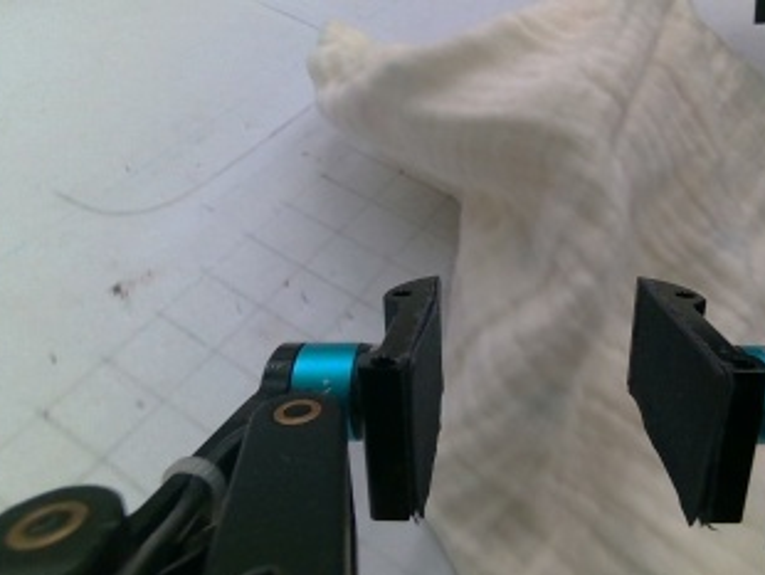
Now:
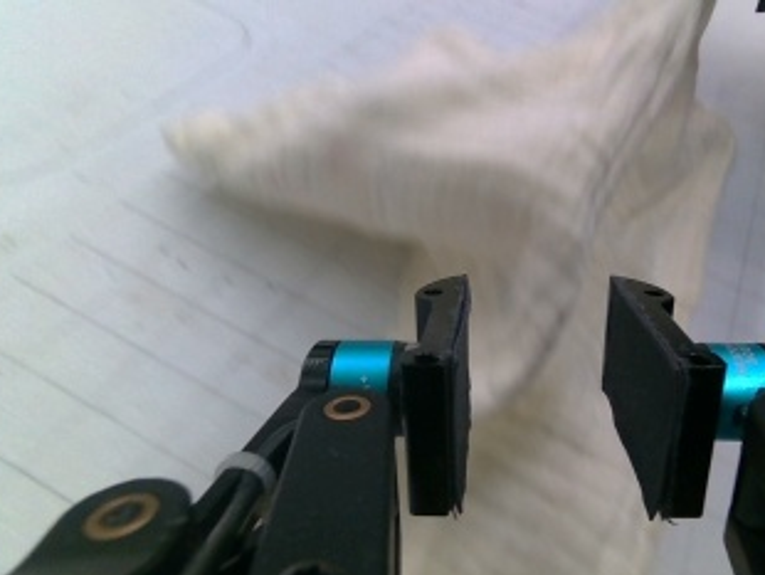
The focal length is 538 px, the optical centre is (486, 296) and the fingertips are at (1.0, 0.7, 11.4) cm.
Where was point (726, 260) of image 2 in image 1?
out of view
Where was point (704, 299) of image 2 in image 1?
out of view
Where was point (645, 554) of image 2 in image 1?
out of view
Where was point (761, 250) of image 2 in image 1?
out of view
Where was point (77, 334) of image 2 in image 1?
[212, 370]
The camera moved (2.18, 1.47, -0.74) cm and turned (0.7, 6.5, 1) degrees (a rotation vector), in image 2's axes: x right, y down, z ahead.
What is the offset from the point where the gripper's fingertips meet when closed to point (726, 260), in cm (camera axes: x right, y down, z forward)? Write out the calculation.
Match in image 1: out of view, so can't triangulate
Depth ≈ 23.1 cm
Right of the camera = (x - centre x) * depth / focal length = (726 - 486) * 23.1 / 538 = 10.3 cm
Down from the camera = (y - centre y) * depth / focal length = (260 - 296) * 23.1 / 538 = -1.5 cm
Offset = (right, down, depth) - fingertips = (10.3, -1.5, 23.1) - (1.0, 0.7, 11.4) = (9.3, -2.2, 11.7) cm
Between the fingers? no
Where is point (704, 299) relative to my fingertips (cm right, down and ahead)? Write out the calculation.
Match in image 1: out of view, so can't triangulate
Depth ≈ 21.5 cm
Right of the camera = (x - centre x) * depth / focal length = (704 - 486) * 21.5 / 538 = 8.7 cm
Down from the camera = (y - centre y) * depth / focal length = (299 - 296) * 21.5 / 538 = 0.1 cm
Offset = (right, down, depth) - fingertips = (8.7, 0.1, 21.5) - (1.0, 0.7, 11.4) = (7.7, -0.6, 10.1) cm
Between the fingers? no
